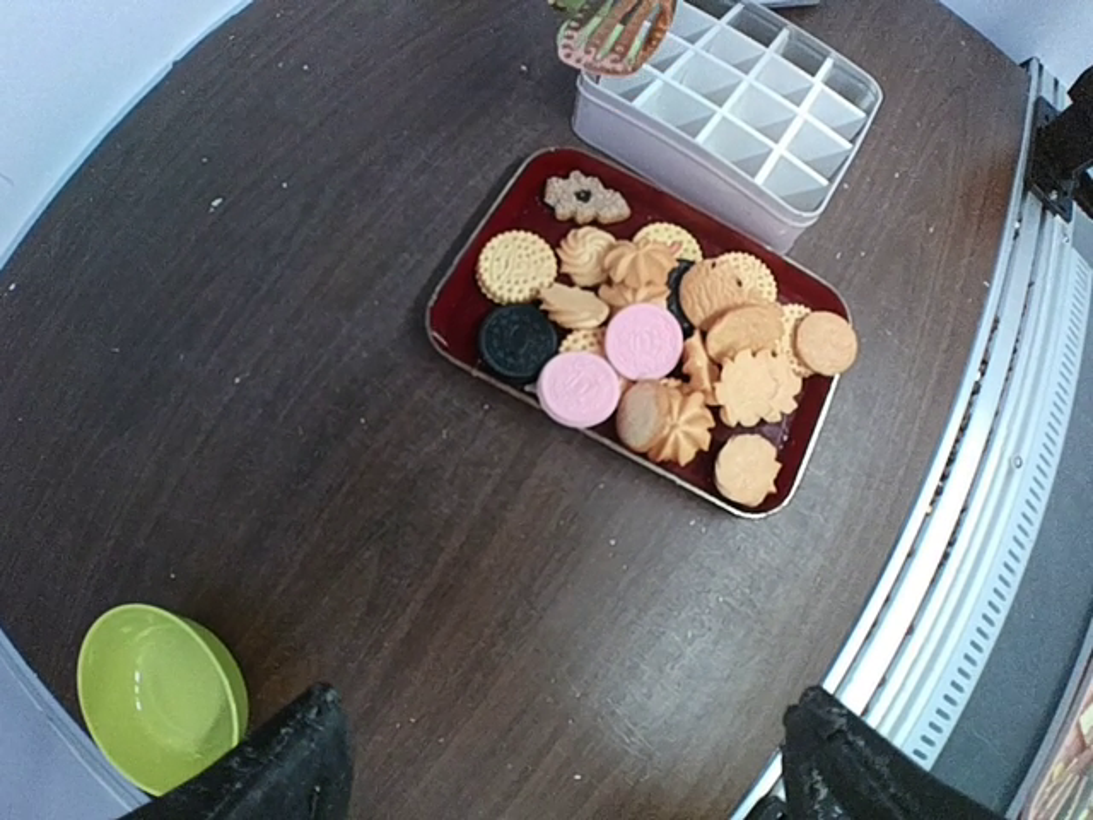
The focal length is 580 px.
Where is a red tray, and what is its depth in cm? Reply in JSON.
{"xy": [456, 306], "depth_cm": 33.5}
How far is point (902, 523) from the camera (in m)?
0.340
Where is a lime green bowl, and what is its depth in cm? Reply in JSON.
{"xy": [161, 691], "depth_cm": 26.7}
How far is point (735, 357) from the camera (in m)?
0.312
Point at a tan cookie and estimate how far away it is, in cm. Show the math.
Location: (518, 265)
Edge pixels: (477, 267), (555, 267)
Size in pixels = 555 − 477 = 78 px
Actual size ≈ 4.7 cm
Depth = focal length × actual size / size in pixels = 580 × 4.7 / 78 = 34.9 cm
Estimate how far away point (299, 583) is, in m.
0.303
